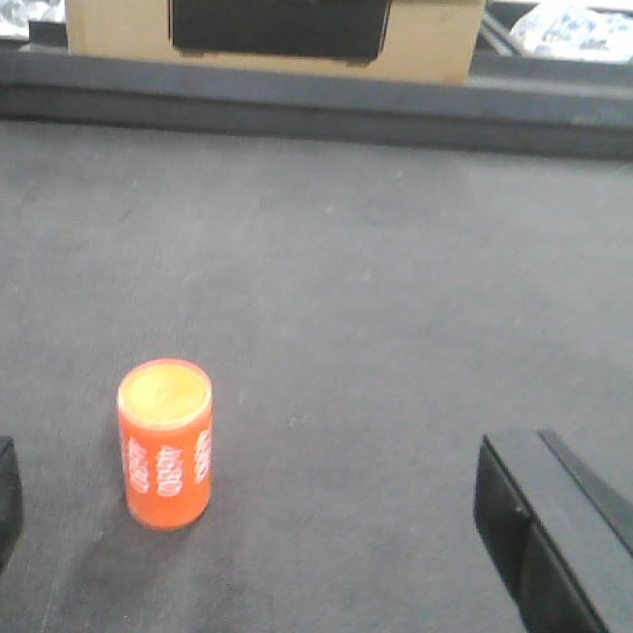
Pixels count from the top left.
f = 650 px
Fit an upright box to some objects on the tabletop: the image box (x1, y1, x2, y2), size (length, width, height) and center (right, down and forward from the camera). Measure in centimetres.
- orange cylindrical container: [116, 359, 212, 530]; [4.8, 4.5, 8.0]; [-7.9, 7.0, 33.5] cm

